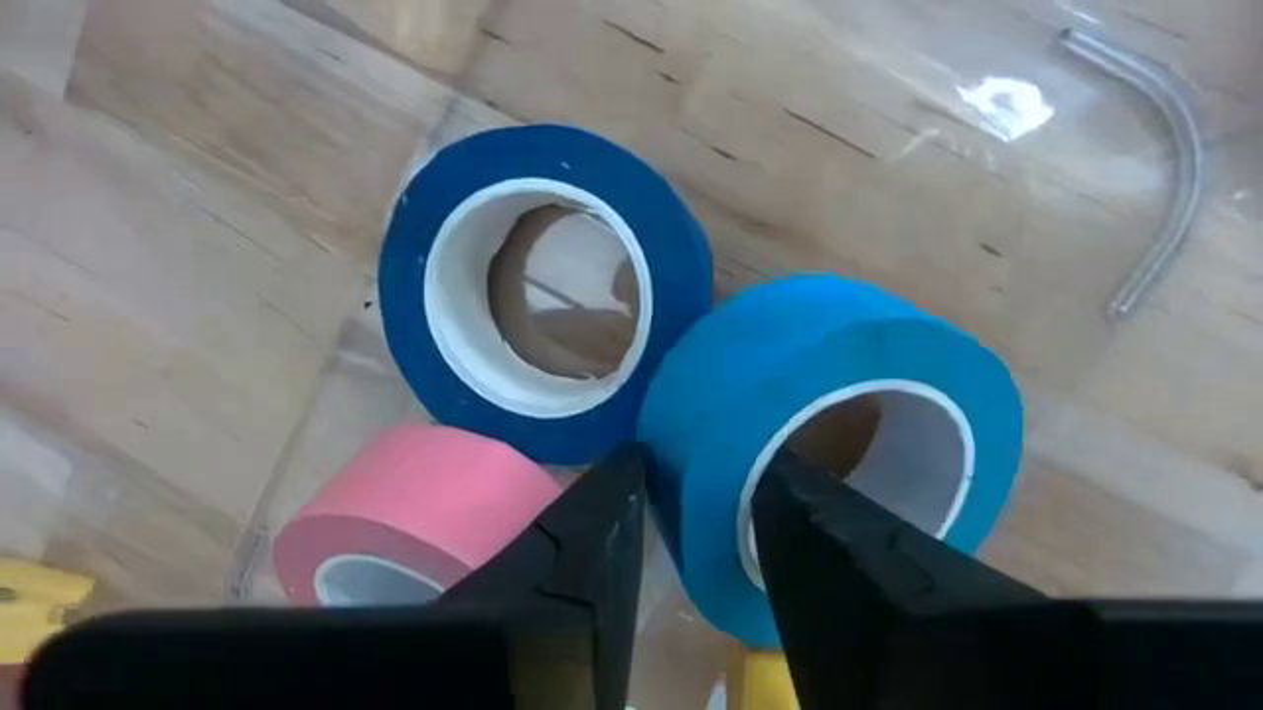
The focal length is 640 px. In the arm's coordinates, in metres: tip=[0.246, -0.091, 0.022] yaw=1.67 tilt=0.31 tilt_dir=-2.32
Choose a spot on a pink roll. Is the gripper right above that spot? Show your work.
Pink roll: at (405, 515)
Where the gripper would land: (706, 466)
Gap right in the picture ≈ -0.047 m
Gap up in the picture ≈ -0.007 m
Picture right, in the arm's axes = (cos(yaw), sin(yaw)) = (cos(1.67), sin(1.67)) = (-0.099, 0.995)
Picture up, in the arm's axes = (-sin(yaw), cos(yaw)) = (-0.995, -0.099)
Move = gap right × picture right + gap up × picture up = -0.047 × (-0.099, 0.995) + (-0.007) × (-0.995, -0.099) = (0.012, -0.046) m
Target = tip + move = (0.246, -0.091) + (0.012, -0.046) = (0.258, -0.137) m
Length of the move = √(0.012² + (-0.046)²) = 0.048 m
Lined up (within 0.02 m)? 0.048 ≥ 0.02, so no
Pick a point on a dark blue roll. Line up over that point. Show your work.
Dark blue roll: at (543, 296)
Where the gripper would land: (706, 466)
Gap right in the picture ≈ -0.040 m
Gap up in the picture ≈ 0.027 m
Picture right, in the arm's axes = (cos(yaw), sin(yaw)) = (cos(1.67), sin(1.67)) = (-0.099, 0.995)
Picture up, in the arm's axes = (-sin(yaw), cos(yaw)) = (-0.995, -0.099)
Move = gap right × picture right + gap up × picture up = -0.040 × (-0.099, 0.995) + 0.027 × (-0.995, -0.099) = (-0.023, -0.042) m
Target = tip + move = (0.246, -0.091) + (-0.023, -0.042) = (0.223, -0.133) m
Length of the move = √((-0.023)² + (-0.042)²) = 0.048 m
Lined up before moving (within 0.02 m)? 0.048 ≥ 0.02, so no
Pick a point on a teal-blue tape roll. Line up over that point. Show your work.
Teal-blue tape roll: at (829, 375)
Where the gripper would land: (706, 466)
Gap right in the picture ≈ 0.019 m
Gap up in the picture ≈ 0.018 m
Picture right, in the arm's axes = (cos(yaw), sin(yaw)) = (cos(1.67), sin(1.67)) = (-0.099, 0.995)
Picture up, in the arm's axes = (-sin(yaw), cos(yaw)) = (-0.995, -0.099)
Move = gap right × picture right + gap up × picture up = 0.019 × (-0.099, 0.995) + 0.018 × (-0.995, -0.099) = (-0.020, 0.017) m
Target = tip + move = (0.246, -0.091) + (-0.020, 0.017) = (0.226, -0.074) m
Length of the move = √((-0.020)² + 0.017²) = 0.026 m
Lined up before moving (within 0.02 m)? 0.026 ≥ 0.02, so no
